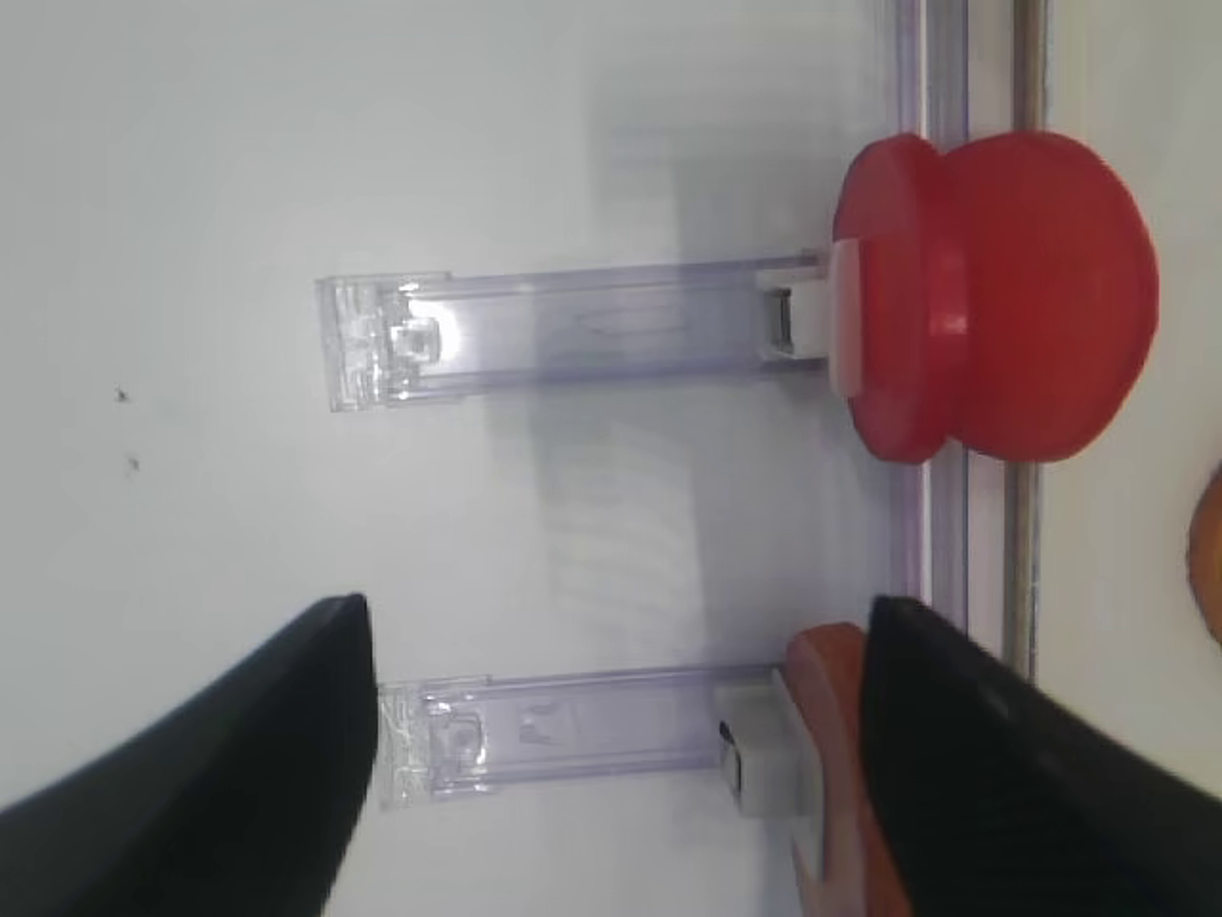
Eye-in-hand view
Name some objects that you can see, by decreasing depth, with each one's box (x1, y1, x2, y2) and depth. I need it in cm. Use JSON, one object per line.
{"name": "clear plastic rail", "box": [380, 667, 773, 808], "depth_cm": 29.9}
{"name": "clear plastic rail", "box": [319, 254, 823, 411], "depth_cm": 27.5}
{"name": "red round knob", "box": [834, 132, 1157, 462], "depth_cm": 21.9}

